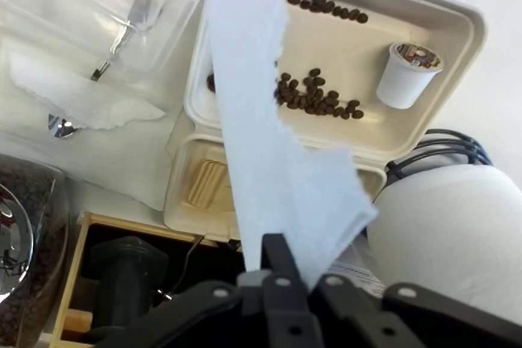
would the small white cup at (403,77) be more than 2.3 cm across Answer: yes
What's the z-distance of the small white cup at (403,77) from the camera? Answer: ~404 mm
